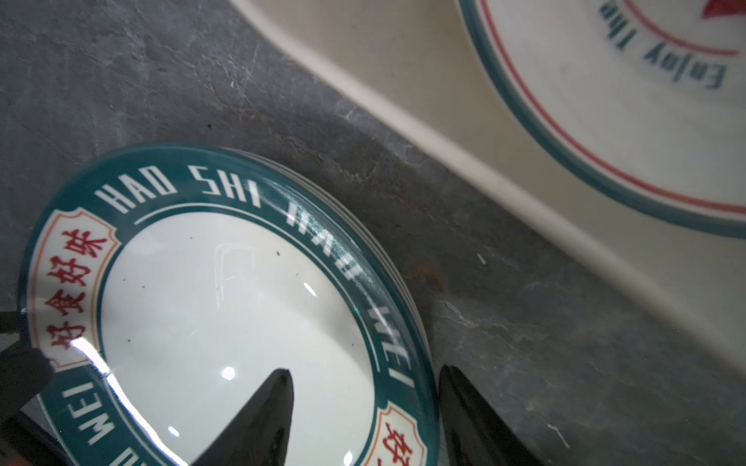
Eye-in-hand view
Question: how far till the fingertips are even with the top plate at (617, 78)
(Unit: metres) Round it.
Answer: 0.04 metres.

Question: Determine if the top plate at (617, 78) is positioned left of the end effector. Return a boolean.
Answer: False

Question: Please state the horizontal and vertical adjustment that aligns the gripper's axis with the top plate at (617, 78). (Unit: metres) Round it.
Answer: 0.09 metres to the right and 0.09 metres up.

